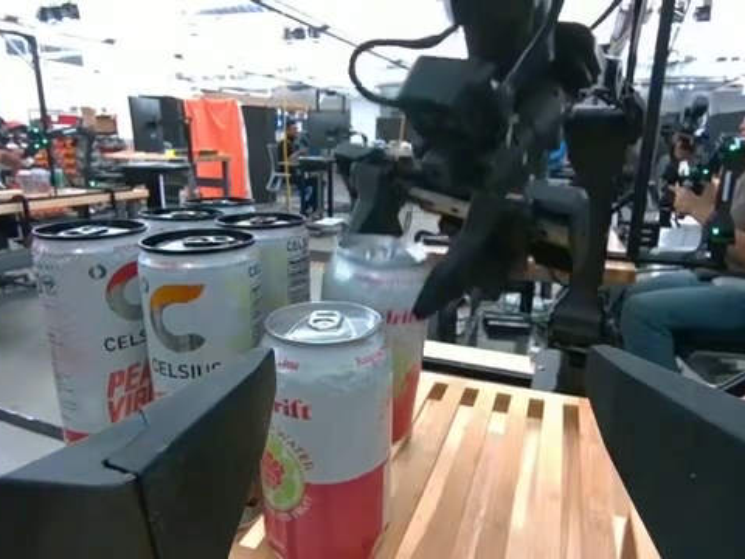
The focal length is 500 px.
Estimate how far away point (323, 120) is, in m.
5.329
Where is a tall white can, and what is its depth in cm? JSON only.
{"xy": [197, 263], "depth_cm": 22.4}
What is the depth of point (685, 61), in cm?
456.3
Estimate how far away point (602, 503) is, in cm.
30.0
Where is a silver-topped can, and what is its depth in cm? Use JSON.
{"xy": [377, 269], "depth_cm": 28.5}
